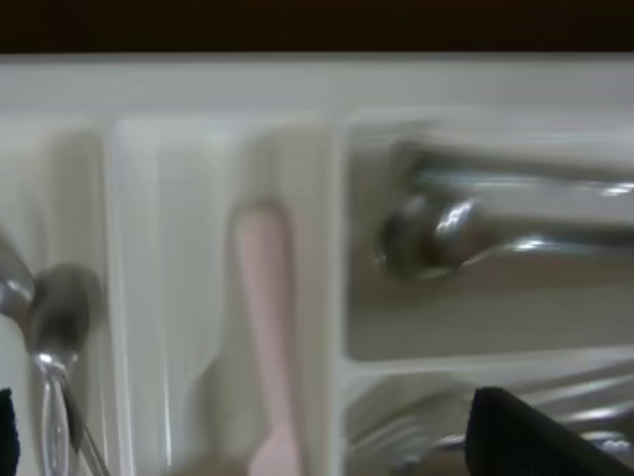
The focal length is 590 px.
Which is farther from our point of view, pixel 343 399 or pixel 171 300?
pixel 343 399

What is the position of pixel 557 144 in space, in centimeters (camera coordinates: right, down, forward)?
(11.1, -4.4, 28.5)

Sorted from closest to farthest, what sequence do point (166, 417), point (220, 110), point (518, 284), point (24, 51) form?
point (220, 110) < point (24, 51) < point (166, 417) < point (518, 284)

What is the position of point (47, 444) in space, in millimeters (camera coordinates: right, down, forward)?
(-123, 95, 257)

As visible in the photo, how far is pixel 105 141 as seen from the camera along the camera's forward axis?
201 millimetres

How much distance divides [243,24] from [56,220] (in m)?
0.12

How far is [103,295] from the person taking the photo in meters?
0.25

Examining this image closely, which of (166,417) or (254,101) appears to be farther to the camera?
(166,417)

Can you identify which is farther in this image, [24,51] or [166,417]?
[166,417]

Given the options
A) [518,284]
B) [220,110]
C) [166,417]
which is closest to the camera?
[220,110]

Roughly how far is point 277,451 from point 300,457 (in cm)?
1.0

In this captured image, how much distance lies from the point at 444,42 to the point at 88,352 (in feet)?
0.70

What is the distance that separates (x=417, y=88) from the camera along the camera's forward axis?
0.721ft

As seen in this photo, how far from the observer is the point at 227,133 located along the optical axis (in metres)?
0.25

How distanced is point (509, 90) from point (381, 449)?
17.4 centimetres

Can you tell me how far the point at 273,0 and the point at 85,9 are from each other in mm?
81

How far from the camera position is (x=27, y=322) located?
0.24 m

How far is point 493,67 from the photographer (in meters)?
0.22

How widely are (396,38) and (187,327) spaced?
16.1 cm

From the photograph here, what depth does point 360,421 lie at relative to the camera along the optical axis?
0.29 metres

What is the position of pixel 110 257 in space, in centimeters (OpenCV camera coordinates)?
(-8.1, 0.8, 22.1)

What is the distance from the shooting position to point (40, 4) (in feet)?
0.76

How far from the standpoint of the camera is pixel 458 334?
258mm
